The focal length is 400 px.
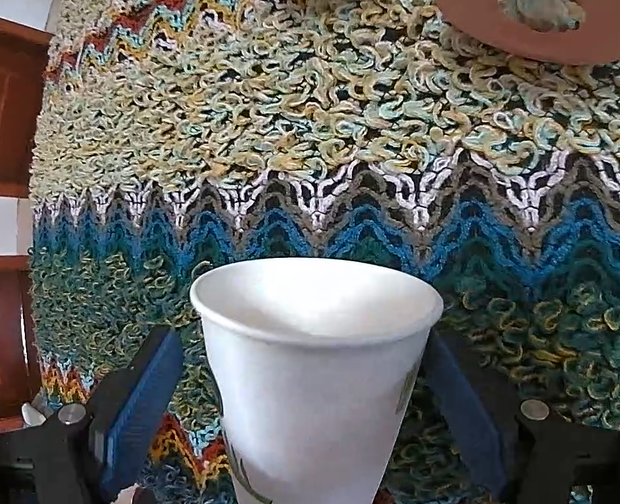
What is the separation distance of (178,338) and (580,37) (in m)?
0.150

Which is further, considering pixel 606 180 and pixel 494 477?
pixel 606 180

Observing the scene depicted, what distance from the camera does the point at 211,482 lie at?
0.647 ft

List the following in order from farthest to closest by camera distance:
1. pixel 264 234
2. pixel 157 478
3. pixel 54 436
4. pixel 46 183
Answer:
pixel 46 183
pixel 157 478
pixel 264 234
pixel 54 436

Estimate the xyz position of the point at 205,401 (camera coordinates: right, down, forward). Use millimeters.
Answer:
(-54, 78, 195)

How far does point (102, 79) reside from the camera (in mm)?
243

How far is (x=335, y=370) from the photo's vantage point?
8.7cm

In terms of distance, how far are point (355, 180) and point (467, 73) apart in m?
0.058

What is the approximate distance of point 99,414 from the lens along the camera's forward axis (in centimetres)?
7.6

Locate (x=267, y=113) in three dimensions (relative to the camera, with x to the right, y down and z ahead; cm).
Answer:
(-1.8, -5.9, 16.5)

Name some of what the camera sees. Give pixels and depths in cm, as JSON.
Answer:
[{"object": "white cup", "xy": [314, 389], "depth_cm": 8.9}]

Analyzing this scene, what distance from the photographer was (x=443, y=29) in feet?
0.415

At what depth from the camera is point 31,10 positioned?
1482 millimetres

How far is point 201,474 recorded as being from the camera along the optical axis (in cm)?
20.1

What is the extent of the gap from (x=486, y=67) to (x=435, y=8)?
0.033m

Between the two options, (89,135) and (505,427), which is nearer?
(505,427)

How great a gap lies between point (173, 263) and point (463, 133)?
0.499ft

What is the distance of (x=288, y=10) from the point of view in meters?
0.161
